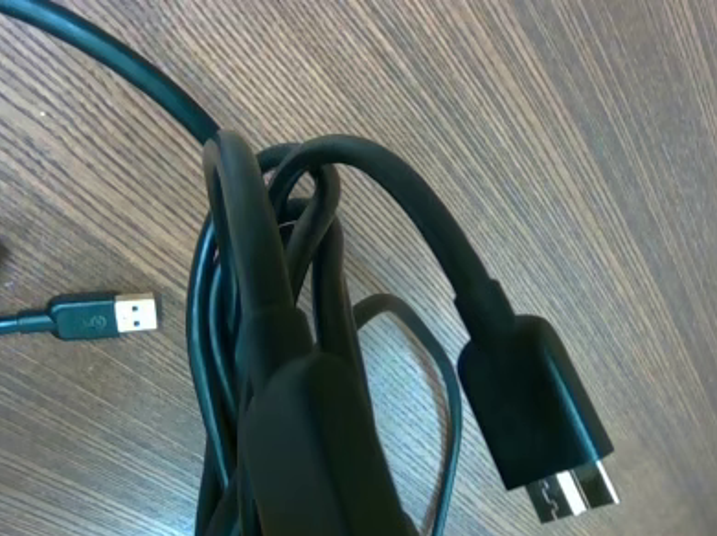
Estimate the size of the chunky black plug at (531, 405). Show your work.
Real size ≈ 2.9 cm
Edges: (495, 323), (579, 513)
Size in pixels = sqrt((579 - 495)^2 + (513 - 323)^2) = 208 px
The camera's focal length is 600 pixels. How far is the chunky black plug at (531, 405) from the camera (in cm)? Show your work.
Distance = focal length * real size / size in pixels = 600 * 2.9 / 208 = 8.4 cm
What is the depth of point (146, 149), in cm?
18.0
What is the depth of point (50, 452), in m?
0.21
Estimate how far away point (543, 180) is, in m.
0.24
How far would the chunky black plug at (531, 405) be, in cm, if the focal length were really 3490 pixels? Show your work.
Distance = focal length * real size / size in pixels = 3490 * 2.9 / 208 = 48.7 cm
